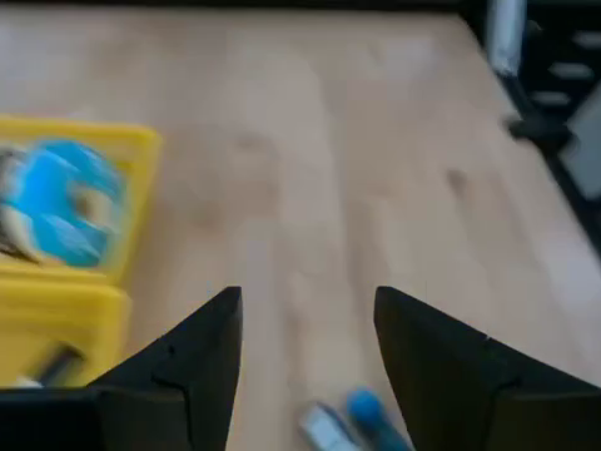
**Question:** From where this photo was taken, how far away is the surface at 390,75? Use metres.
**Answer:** 0.419

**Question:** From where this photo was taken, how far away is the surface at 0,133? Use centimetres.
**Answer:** 25.9

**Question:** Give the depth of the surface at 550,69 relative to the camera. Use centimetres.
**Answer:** 56.7

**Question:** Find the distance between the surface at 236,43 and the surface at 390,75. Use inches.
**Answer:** 6.5

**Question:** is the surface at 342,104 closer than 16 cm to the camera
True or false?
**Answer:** False.

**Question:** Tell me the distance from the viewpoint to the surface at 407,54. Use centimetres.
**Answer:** 44.4

